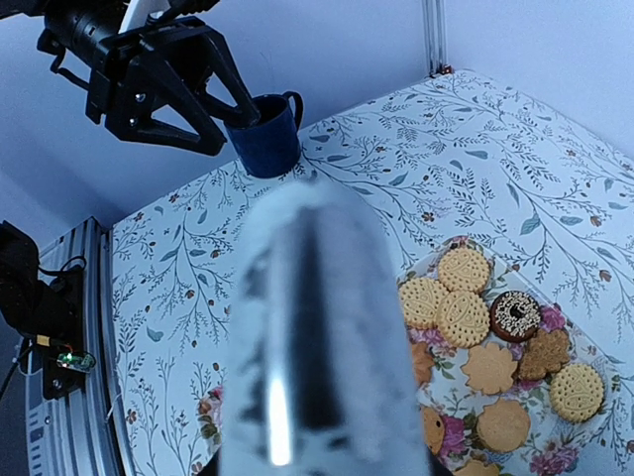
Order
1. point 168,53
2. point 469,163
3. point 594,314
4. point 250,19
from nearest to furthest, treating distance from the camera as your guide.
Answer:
point 168,53, point 594,314, point 469,163, point 250,19

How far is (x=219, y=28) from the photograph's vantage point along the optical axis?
1.378ft

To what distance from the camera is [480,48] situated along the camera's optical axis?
1.674 ft

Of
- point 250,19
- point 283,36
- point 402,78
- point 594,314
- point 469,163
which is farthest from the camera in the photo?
point 402,78

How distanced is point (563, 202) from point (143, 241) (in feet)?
1.75

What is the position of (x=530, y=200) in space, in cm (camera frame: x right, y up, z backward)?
(24.0, 4.0, -32.9)

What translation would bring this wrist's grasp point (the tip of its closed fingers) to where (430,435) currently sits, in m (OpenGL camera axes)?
(0.078, -0.088, -0.107)

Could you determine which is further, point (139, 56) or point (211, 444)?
point (211, 444)

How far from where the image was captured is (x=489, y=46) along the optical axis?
48.9 cm

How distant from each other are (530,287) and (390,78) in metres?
0.51

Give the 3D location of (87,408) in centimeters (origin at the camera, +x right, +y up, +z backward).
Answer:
(-24.4, -18.2, -26.8)

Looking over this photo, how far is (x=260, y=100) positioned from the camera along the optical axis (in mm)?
429

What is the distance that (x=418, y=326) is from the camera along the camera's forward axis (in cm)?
25.9

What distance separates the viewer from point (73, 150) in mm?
422

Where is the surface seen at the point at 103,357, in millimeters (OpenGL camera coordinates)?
(-246, -139, -316)

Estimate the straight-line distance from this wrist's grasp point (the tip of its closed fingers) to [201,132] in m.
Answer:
0.17

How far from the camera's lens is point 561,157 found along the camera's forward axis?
363 mm

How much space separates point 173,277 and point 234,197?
133 millimetres

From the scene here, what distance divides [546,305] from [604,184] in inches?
8.74

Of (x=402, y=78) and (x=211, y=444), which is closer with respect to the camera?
(x=211, y=444)

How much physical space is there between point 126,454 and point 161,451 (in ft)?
0.14

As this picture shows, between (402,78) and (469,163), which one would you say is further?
(402,78)

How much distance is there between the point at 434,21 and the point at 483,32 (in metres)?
0.11

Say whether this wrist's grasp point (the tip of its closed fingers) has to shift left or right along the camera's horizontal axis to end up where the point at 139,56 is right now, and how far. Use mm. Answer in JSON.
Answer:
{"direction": "left", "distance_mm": 110}

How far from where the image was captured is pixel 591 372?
0.620 feet

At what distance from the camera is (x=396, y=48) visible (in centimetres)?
56.9

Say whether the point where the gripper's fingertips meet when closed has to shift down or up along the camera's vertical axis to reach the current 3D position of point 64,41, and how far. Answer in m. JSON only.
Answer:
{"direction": "up", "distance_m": 0.207}
